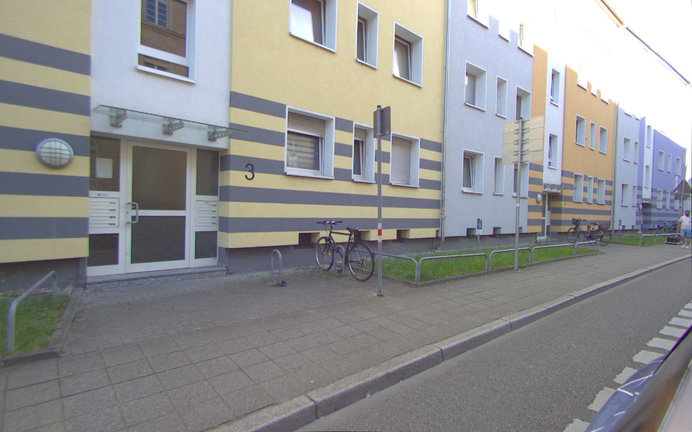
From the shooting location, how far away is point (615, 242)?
16301mm

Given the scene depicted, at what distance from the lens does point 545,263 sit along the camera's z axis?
9.39 m

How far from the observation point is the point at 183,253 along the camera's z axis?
6403 millimetres

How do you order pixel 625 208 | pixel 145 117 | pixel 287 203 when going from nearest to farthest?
pixel 145 117
pixel 287 203
pixel 625 208

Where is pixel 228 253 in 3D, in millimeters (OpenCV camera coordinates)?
(-2110, 743, 6669)

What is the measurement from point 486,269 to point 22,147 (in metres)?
8.21

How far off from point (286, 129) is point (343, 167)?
5.50 ft

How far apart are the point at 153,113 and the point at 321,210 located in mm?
3701

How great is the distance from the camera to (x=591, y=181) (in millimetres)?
19121

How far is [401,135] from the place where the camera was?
10016 millimetres

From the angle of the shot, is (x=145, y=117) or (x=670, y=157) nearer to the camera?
(x=145, y=117)

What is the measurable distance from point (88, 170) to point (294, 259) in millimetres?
3958

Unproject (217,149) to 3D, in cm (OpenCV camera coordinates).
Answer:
(-235, -113, 681)

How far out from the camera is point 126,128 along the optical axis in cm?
548

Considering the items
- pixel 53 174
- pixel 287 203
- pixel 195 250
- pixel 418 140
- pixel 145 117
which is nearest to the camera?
pixel 53 174

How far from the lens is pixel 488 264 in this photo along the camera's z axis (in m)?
8.34

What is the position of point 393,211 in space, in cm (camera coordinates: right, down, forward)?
(140, -1, 954)

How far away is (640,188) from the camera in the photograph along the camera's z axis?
23339mm

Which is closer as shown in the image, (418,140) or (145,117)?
(145,117)

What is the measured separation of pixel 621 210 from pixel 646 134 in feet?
20.8

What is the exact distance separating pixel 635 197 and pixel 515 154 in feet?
66.9

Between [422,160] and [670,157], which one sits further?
[670,157]

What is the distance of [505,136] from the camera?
893cm
